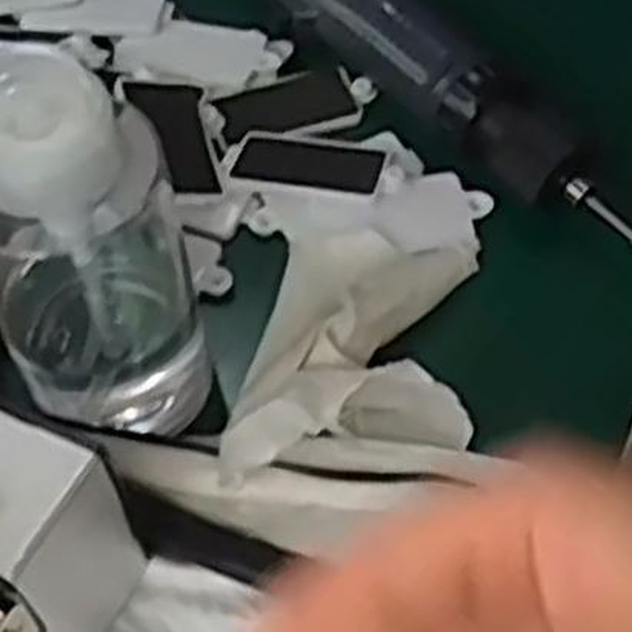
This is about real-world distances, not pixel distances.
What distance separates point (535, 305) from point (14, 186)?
21.4cm

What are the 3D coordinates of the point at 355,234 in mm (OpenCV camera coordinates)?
(15, -30, 426)

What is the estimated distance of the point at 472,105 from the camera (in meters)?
0.43

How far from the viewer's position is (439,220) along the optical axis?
17.11 inches

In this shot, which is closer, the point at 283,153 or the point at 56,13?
the point at 283,153

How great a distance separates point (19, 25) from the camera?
49.7cm

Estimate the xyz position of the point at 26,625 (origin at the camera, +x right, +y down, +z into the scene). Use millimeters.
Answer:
(-75, 80, 304)

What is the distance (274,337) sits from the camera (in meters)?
0.41

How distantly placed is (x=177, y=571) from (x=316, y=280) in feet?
0.38

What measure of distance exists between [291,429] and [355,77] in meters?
0.18

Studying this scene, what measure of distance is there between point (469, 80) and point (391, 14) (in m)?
0.05

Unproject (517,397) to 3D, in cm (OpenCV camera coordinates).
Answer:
(7.9, 3.2, 44.3)

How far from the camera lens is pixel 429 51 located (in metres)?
0.45

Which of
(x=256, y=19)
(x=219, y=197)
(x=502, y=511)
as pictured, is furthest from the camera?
(x=256, y=19)

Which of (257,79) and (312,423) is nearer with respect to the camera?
(312,423)

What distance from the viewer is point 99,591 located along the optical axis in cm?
36.8

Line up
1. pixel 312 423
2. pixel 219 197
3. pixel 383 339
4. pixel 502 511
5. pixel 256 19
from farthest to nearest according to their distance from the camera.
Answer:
pixel 256 19, pixel 219 197, pixel 383 339, pixel 312 423, pixel 502 511

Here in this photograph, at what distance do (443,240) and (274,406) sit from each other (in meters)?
0.11

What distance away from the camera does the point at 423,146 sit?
1.480 ft

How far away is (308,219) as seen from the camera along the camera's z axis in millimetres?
438

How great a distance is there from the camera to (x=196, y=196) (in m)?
0.44

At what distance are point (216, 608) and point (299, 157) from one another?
6.80 inches
